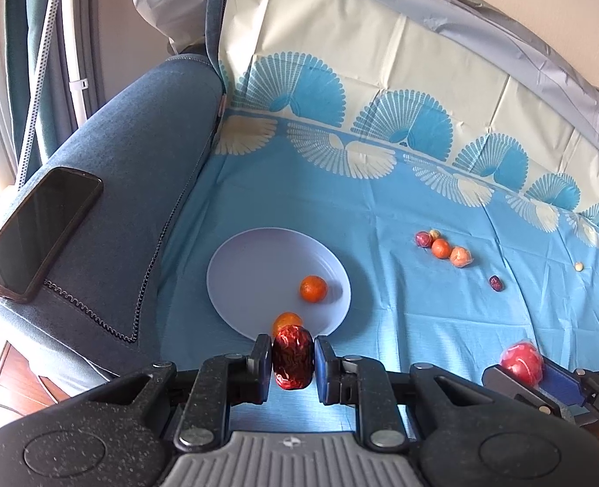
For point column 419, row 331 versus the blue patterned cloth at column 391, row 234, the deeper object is the blue patterned cloth at column 391, row 234.
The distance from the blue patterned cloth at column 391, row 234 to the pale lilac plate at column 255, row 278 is 27.3 centimeters.
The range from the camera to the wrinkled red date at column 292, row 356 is 12.9 centimeters.
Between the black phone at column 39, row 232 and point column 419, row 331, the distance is 49.1 centimeters.
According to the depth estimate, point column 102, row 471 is 4.0 centimeters from the camera.
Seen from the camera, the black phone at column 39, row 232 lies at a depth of 23.3 centimeters.
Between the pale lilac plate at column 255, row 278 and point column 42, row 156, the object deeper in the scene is point column 42, row 156.
